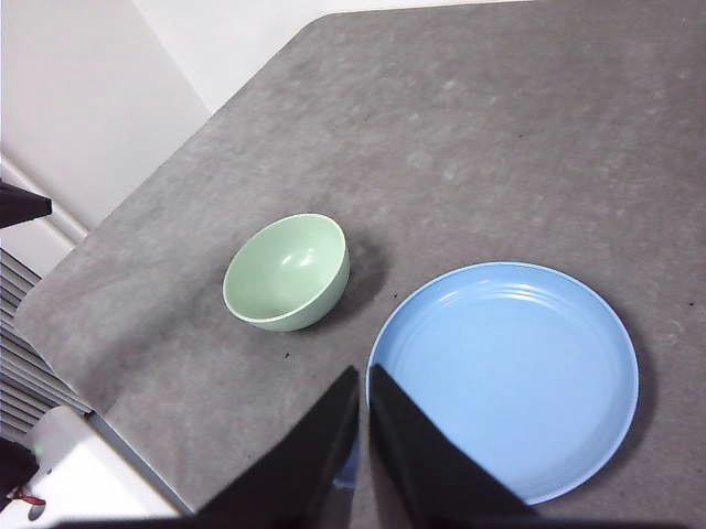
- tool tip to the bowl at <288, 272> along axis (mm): 412
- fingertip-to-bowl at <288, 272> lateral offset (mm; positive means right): -83
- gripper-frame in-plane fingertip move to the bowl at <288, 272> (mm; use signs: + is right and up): (-83, -140)
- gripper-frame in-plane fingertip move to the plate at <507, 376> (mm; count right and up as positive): (114, -152)
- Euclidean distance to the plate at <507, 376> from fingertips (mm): 296
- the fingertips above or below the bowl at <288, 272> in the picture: below
